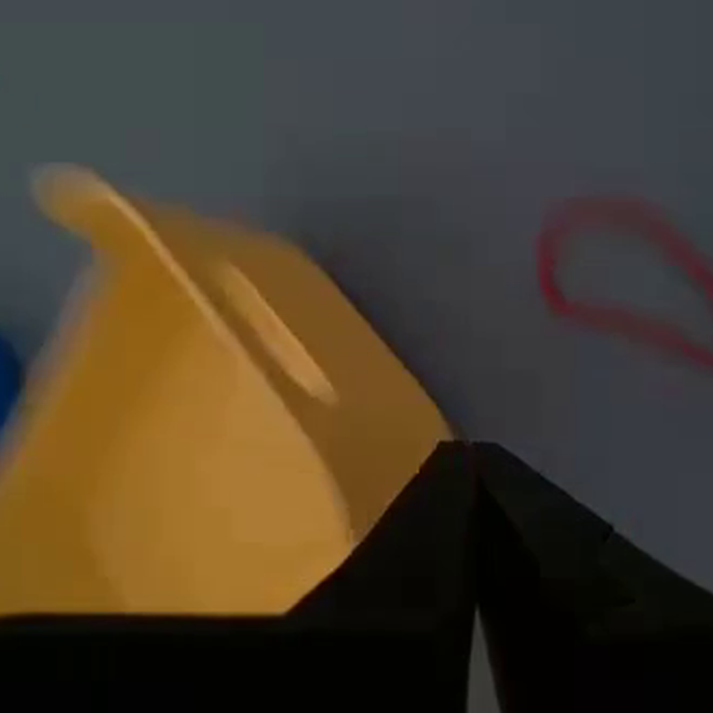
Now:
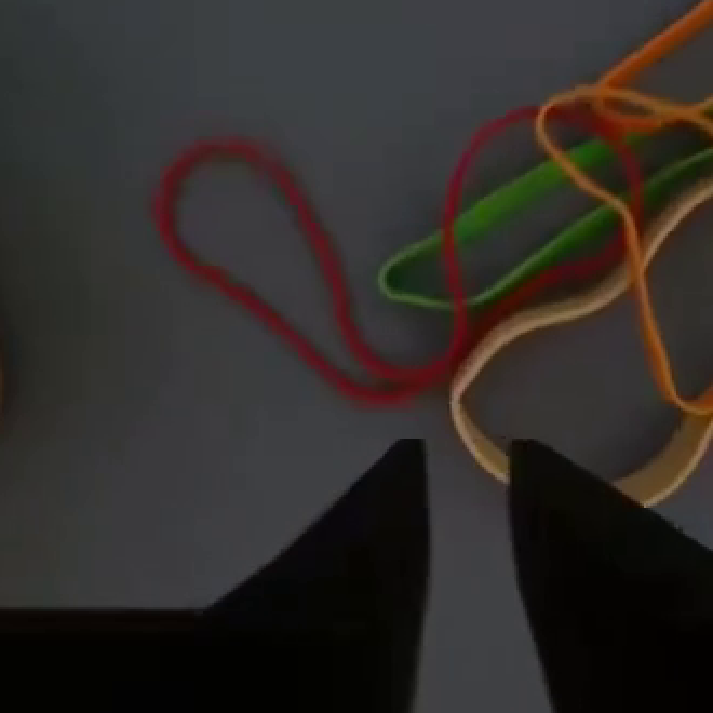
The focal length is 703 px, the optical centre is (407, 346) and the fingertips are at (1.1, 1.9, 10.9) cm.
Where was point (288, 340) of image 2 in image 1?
[677, 348]
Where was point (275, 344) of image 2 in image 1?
[666, 357]
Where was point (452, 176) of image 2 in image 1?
out of view
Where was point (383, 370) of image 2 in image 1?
out of view
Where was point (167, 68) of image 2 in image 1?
[522, 168]
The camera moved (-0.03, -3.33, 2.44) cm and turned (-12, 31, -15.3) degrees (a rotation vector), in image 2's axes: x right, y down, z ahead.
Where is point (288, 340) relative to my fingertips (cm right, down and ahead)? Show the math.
In image 1: (677, 348)
Lens distortion: small
With the camera's turn undone = (677, 348) rotated by (12, -31, 15.3) degrees = (297, 219)
Shift in y = 219 - 340 = -121 px
Pixels from centre = 219 - 346 = -127 px
Depth = (focal length * move down - pixels from centre * move ahead) / shift = (703 * (-3.33) - (-127) * 2.44) / (-121) = (-2340.99 - (-309.88)) / (-121) = -2031.11 / (-121) = 16.8 cm
Right of the camera = (x - centre x) * depth / focal length = (288 - 407) * 16.8 / 703 = -2.8 cm
Down from the camera = (y - centre y) * depth / focal length = (340 - 346) * 16.8 / 703 = -0.1 cm
Offset = (right, down, depth) - fingertips = (-2.8, -0.1, 16.8) - (1.1, 1.9, 10.9) = (-3.9, -2.0, 5.9) cm
Would the fingertips close on that exact spot? no
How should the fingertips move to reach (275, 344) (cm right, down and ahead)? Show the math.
In image 1: (666, 357)
Lens distortion: small
With the camera's turn undone = (666, 357) rotated by (12, -31, 15.3) degrees = (285, 225)
Shift in y = 225 - 344 = -119 px
Pixels from centre = 225 - 346 = -121 px
Depth = (focal length * move down - pixels from centre * move ahead) / shift = (703 * (-3.33) - (-121) * 2.44) / (-119) = (-2340.99 - (-295.24)) / (-119) = -2045.75 / (-119) = 17.2 cm
Right of the camera = (x - centre x) * depth / focal length = (275 - 407) * 17.2 / 703 = -3.2 cm
Down from the camera = (y - centre y) * depth / focal length = (344 - 346) * 17.2 / 703 = 0.0 cm
Offset = (right, down, depth) - fingertips = (-3.2, 0.0, 17.2) - (1.1, 1.9, 10.9) = (-4.3, -1.9, 6.3) cm
Would the fingertips close on that exact spot? no
